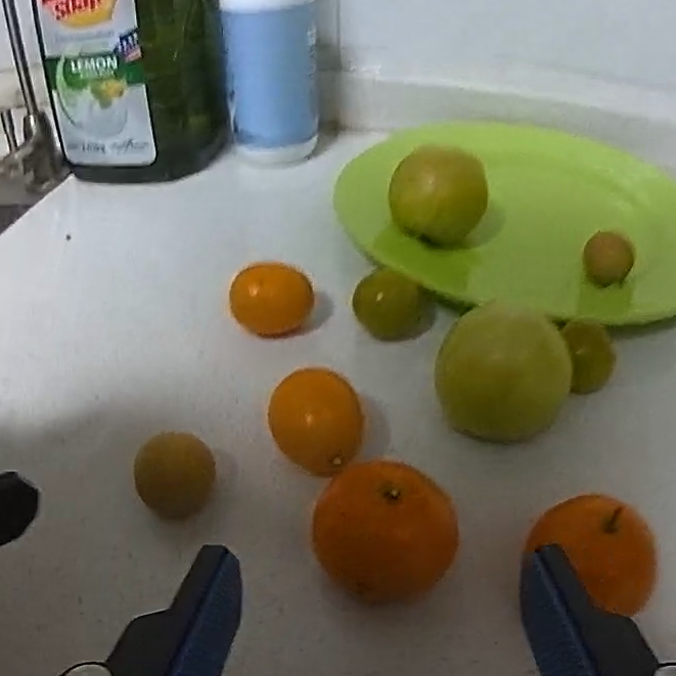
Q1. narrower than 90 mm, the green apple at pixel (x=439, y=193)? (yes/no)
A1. yes

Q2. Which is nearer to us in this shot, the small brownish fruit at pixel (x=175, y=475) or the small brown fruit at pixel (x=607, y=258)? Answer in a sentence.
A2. Of the small brown fruit at pixel (x=607, y=258) and the small brownish fruit at pixel (x=175, y=475), the one nearer the lens is the small brownish fruit.

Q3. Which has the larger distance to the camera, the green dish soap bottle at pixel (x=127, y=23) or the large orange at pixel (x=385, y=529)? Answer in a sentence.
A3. When the green dish soap bottle at pixel (x=127, y=23) and the large orange at pixel (x=385, y=529) are compared by camera distance, the farther is the green dish soap bottle.

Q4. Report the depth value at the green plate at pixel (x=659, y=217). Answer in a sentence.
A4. Along the camera's viewing axis, the green plate at pixel (x=659, y=217) is 339 mm out.

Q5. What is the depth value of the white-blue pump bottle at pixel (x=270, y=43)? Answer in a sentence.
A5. The white-blue pump bottle at pixel (x=270, y=43) sits 335 mm from the camera.

